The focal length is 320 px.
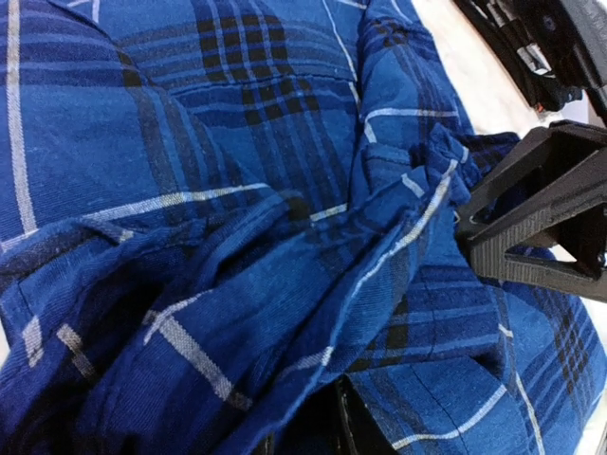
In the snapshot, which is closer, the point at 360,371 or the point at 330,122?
the point at 360,371

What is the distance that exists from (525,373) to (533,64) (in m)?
0.34

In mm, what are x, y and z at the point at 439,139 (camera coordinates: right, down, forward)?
(65, -39, 138)

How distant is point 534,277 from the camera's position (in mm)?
108

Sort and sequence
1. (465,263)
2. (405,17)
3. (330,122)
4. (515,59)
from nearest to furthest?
(465,263), (330,122), (405,17), (515,59)

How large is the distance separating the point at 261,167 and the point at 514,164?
11.8cm

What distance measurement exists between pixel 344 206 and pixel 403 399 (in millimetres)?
75

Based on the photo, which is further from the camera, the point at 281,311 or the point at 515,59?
the point at 515,59

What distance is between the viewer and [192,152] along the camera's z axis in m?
0.09

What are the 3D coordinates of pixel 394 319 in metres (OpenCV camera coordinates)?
(0.028, 0.029, 0.091)

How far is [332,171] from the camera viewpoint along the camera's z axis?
129 millimetres

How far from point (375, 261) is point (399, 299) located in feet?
0.04

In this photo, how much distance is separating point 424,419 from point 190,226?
0.290ft

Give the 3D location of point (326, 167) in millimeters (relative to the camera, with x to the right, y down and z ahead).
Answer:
(10, -22, 128)

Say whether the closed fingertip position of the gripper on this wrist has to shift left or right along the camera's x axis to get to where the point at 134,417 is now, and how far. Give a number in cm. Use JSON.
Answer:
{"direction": "left", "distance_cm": 3.7}

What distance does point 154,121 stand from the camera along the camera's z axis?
0.08 m

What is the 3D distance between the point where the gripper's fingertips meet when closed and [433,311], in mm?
49

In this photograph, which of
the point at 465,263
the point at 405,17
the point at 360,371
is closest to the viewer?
the point at 360,371

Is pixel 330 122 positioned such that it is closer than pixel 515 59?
Yes

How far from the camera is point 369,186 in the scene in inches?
4.89

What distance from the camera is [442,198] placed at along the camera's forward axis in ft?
0.39

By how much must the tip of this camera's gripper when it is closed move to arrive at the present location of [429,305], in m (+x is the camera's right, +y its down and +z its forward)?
(0.041, -0.026, 0.003)

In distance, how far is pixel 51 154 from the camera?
0.203 ft

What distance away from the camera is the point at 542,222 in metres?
0.10

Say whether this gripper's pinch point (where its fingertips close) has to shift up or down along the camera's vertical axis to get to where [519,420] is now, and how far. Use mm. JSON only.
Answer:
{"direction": "down", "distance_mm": 23}

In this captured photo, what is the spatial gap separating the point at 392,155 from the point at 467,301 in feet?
0.22

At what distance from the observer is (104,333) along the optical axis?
6.7 cm
